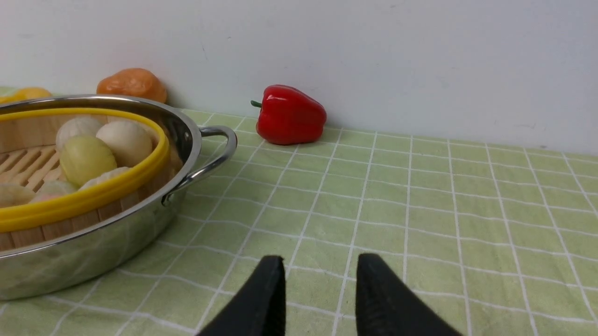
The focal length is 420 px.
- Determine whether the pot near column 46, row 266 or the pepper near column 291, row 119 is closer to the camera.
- the pot
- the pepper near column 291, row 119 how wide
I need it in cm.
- around 8.8 centimeters
